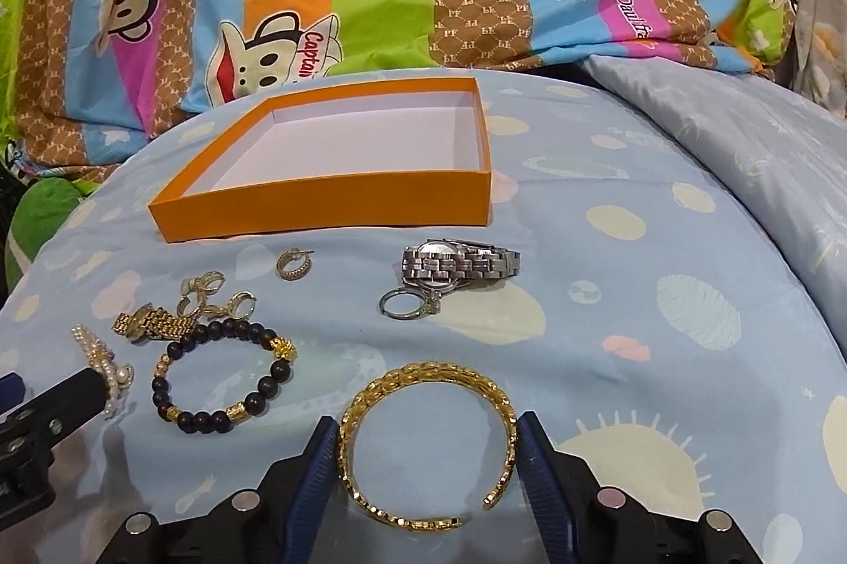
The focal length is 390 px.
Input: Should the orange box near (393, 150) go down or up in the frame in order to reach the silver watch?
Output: down
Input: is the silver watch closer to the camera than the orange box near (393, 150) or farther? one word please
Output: closer
